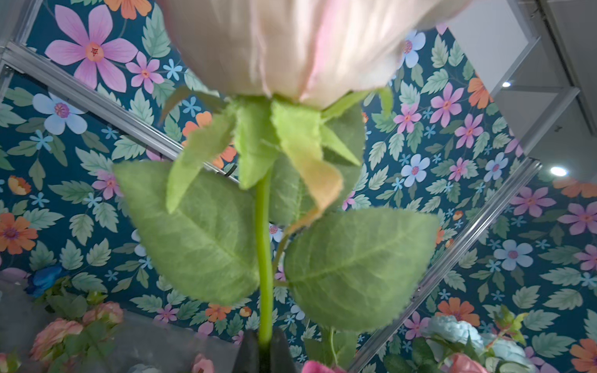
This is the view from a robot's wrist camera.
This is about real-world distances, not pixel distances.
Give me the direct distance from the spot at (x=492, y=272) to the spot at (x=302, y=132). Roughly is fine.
104cm
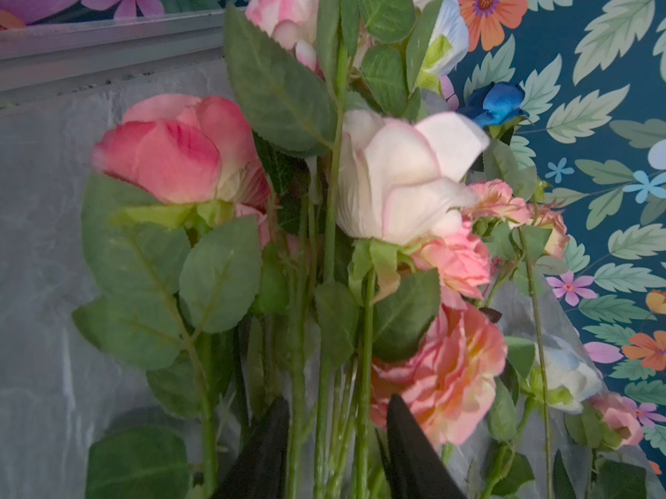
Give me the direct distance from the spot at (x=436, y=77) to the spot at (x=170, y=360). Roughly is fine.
25cm
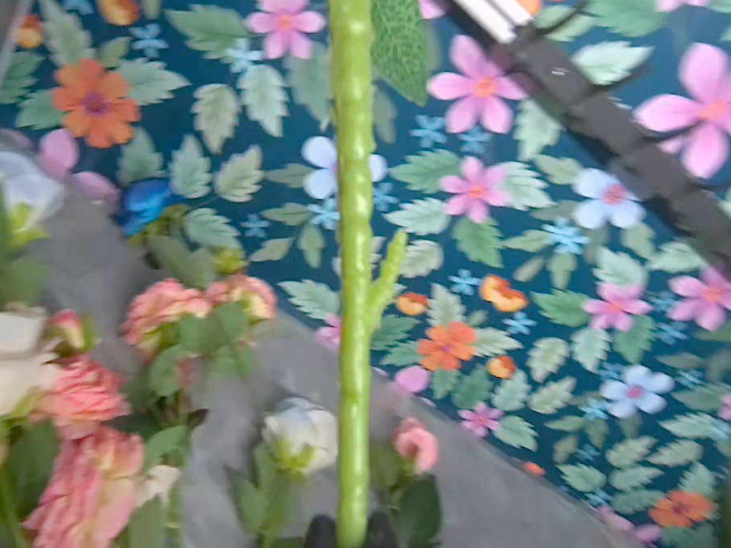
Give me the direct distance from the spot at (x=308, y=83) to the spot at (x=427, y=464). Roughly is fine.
40cm
